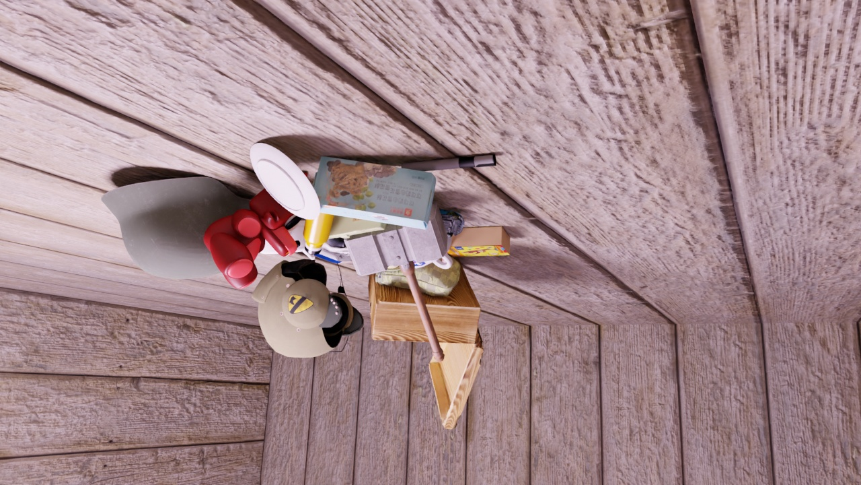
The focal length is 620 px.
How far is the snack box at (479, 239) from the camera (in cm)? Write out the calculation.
Edge pixels: (451, 241), (510, 241)
Real size across the line of sight ≈ 12.3 cm
Apparent size = 510 - 451 = 59 px
Distance = focal length × real size / apparent size = 620 × 12.3 / 59 = 129.3 cm
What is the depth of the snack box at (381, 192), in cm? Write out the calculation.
Edge pixels: (314, 181), (433, 200)
Real size across the line of sight ≈ 17.6 cm
Apparent size = √((433 - 314)² + (200 - 181)²) = 121 px
Distance = focal length × real size / apparent size = 620 × 17.6 / 121 = 90.2 cm
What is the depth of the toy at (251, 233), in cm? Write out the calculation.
Edge pixels: (218, 269), (294, 214)
Real size across the line of sight ≈ 15.3 cm
Apparent size = √((294 - 218)² + (269 - 214)²) = 94 px
Distance = focal length × real size / apparent size = 620 × 15.3 / 94 = 100.9 cm
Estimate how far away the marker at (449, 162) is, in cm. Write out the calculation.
Edge pixels: (402, 167), (496, 159)
Real size across the line of sight ≈ 13.5 cm
Apparent size = √((496 - 402)² + (167 - 159)²) = 94 px
Distance = focal length × real size / apparent size = 620 × 13.5 / 94 = 89.0 cm
